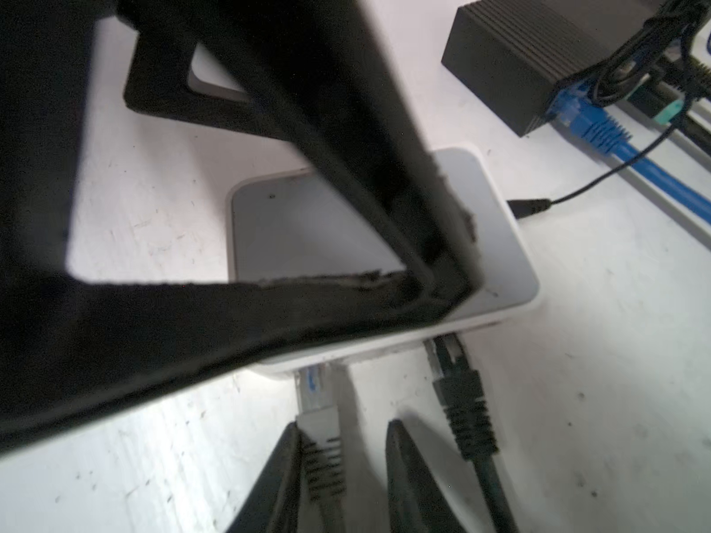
how much deeper in the frame is the point at column 700, row 94 than the point at column 389, row 366
Round it. Don't use digits.
Five centimetres.
Of the point at column 576, row 442 and the point at column 690, row 56, which has the smaller depth?
The point at column 576, row 442.
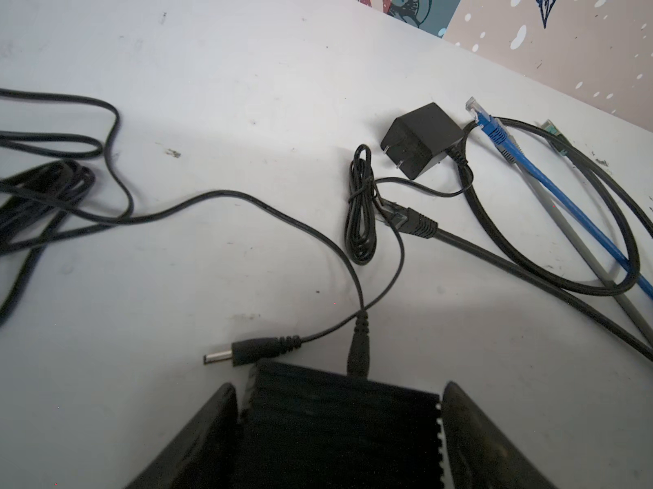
Of the point at column 453, row 377 and the point at column 651, row 421, which has the smaller depth?
The point at column 453, row 377.
